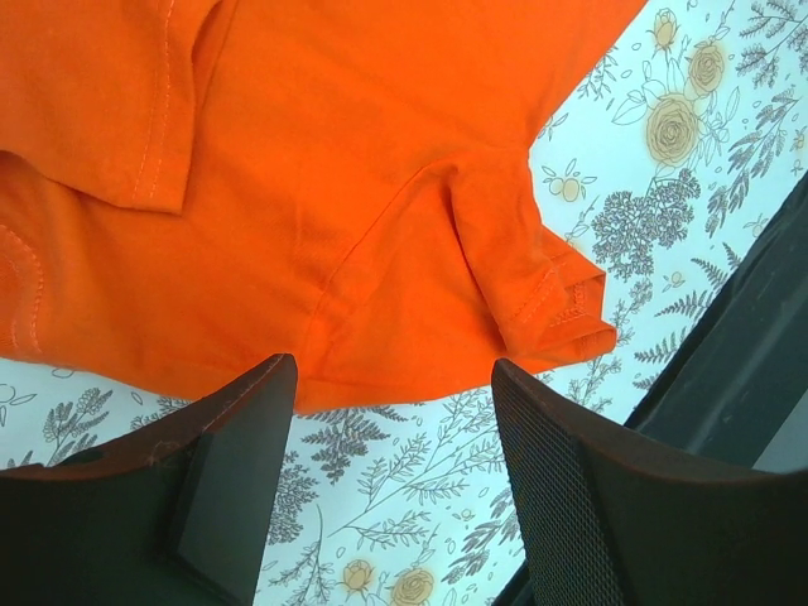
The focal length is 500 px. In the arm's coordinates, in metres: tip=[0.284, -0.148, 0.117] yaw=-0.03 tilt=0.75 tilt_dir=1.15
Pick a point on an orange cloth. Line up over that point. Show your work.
Orange cloth: pixel (243, 182)
Spot straight below the gripper: (325, 309)
Gap right in the image ~ -0.035 m
Gap up in the image ~ 0.058 m
Image right, in the arm's axes = (cos(yaw), sin(yaw)) = (cos(-0.03), sin(-0.03)) = (1.000, -0.030)
Image up, in the arm's axes = (-sin(yaw), cos(yaw)) = (0.030, 1.000)
Move = gap right * image right + gap up * image up = -0.035 * (1.000, -0.030) + 0.058 * (0.030, 1.000) = (-0.033, 0.059) m
New position = tip + move = (0.284, -0.148) + (-0.033, 0.059) = (0.251, -0.089) m
Distance to move = sqrt((-0.033)**2 + 0.059**2) = 0.068 m
Lined up to begin with (within 0.02 m)? 0.068 >= 0.02, so no
